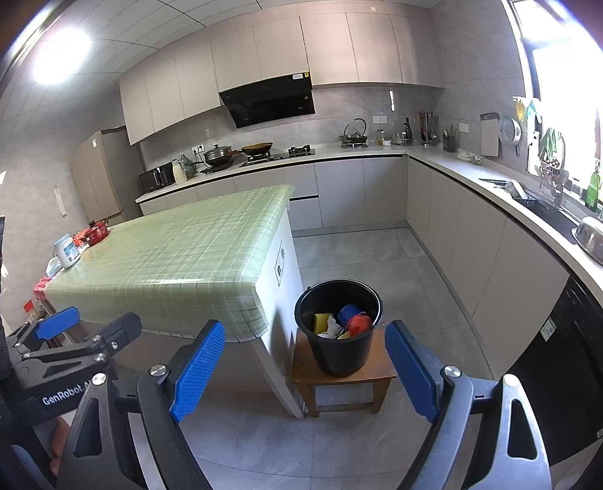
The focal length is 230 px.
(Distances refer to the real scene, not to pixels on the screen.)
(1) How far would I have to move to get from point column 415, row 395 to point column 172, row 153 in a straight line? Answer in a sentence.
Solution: That's roughly 3.21 m.
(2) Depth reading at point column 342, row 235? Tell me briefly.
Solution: Around 2.30 m.
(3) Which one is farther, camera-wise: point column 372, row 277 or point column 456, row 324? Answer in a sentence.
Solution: Point column 372, row 277 is the more distant one.
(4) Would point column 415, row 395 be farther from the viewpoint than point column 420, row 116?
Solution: No.
